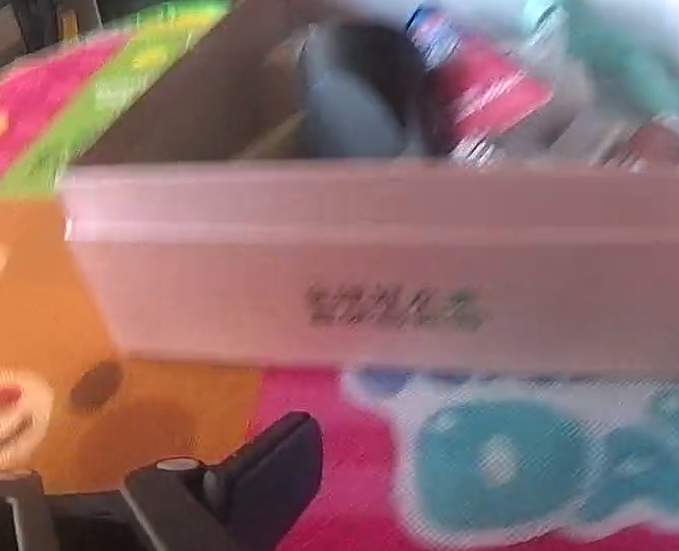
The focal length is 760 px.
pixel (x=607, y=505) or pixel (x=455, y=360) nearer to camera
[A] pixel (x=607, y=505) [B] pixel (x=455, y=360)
[A] pixel (x=607, y=505)
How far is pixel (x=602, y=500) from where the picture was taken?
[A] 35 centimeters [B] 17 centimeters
[B] 17 centimeters
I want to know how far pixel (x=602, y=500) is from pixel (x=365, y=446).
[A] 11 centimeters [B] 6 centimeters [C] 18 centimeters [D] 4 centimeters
[B] 6 centimeters
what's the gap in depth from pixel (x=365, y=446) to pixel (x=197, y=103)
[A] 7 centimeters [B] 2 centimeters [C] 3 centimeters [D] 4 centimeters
[A] 7 centimeters
